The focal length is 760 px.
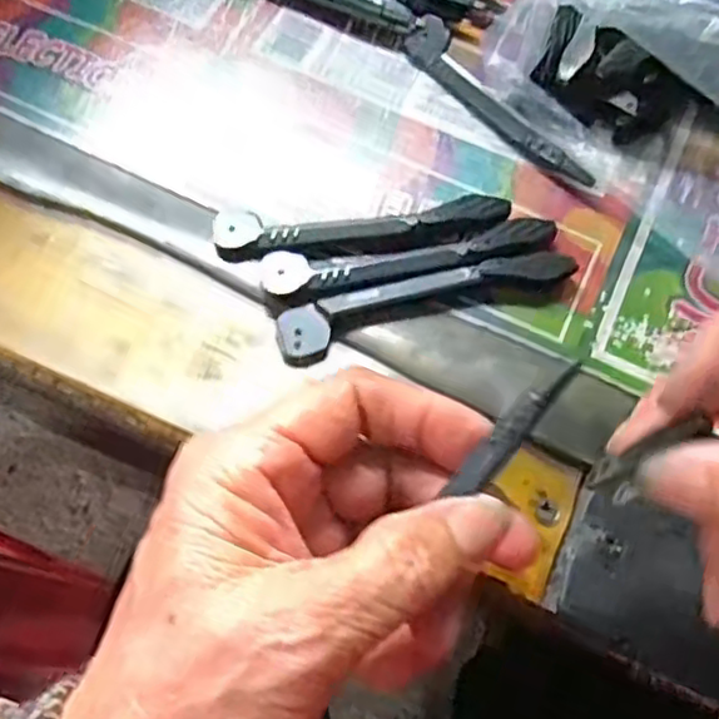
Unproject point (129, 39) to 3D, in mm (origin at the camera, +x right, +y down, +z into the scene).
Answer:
(-95, -132, 315)

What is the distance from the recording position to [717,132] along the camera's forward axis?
31.1 centimetres

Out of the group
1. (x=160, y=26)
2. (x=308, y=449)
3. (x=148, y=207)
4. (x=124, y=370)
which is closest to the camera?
(x=308, y=449)

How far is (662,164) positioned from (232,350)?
18.4 cm

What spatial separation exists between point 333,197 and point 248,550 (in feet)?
0.51

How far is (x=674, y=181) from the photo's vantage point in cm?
29.9

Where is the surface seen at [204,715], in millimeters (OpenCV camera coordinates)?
(-31, 71, 151)

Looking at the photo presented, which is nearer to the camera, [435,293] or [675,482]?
[675,482]

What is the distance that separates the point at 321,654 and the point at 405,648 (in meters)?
0.04

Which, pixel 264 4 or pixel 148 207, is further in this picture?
pixel 264 4

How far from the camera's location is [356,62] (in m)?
0.32

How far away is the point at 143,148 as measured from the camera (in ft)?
0.95

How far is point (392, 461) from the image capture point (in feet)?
0.67

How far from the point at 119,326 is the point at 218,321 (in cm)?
3.4

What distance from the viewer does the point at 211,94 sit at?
0.996ft

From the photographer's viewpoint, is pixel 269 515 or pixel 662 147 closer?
pixel 269 515

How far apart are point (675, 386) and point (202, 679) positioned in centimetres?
11.9

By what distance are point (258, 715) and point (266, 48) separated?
260 mm

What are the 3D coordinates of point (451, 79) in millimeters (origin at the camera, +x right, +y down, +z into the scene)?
(37, -114, 310)

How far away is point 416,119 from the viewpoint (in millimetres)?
302

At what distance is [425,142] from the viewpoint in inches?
11.78

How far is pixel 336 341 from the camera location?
0.856 feet

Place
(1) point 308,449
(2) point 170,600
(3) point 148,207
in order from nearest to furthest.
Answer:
(2) point 170,600 < (1) point 308,449 < (3) point 148,207
